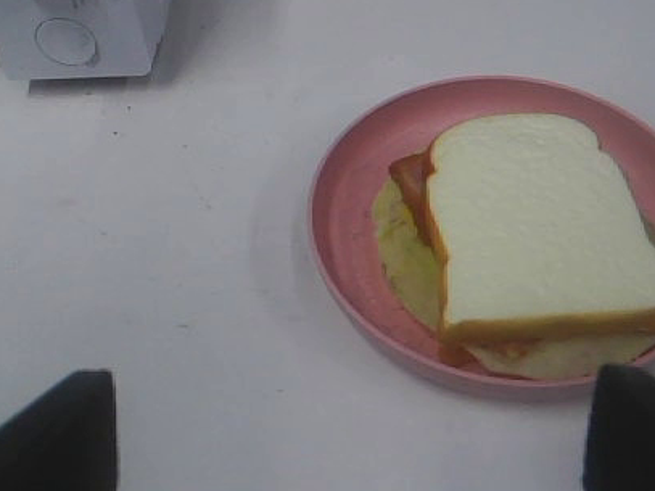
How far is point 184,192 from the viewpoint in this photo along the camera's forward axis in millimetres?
479

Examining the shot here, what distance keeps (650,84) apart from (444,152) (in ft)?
0.623

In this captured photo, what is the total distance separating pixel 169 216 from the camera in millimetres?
468

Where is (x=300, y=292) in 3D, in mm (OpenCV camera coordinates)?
(-15, 25, 431)

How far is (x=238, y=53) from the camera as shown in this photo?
1.828ft

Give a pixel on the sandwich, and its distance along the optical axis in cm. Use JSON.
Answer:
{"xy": [536, 224], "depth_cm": 38.8}

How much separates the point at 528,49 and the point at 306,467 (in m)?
0.331

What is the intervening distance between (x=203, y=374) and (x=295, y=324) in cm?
5.3

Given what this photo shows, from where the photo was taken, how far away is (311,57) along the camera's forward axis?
55.2 centimetres

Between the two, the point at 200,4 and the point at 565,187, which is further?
the point at 200,4

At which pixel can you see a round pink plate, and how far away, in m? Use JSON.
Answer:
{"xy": [378, 142], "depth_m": 0.475}

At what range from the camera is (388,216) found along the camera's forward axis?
435 mm

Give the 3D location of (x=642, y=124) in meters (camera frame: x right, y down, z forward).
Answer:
(0.178, -0.068, 0.450)

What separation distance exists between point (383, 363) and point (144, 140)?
21.7 cm

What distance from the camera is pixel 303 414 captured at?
38.8 cm

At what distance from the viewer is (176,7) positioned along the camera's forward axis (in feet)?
1.945

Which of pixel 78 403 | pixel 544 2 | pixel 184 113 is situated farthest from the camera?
pixel 544 2

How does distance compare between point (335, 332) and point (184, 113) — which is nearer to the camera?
point (335, 332)

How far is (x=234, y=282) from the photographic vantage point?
43.7 centimetres
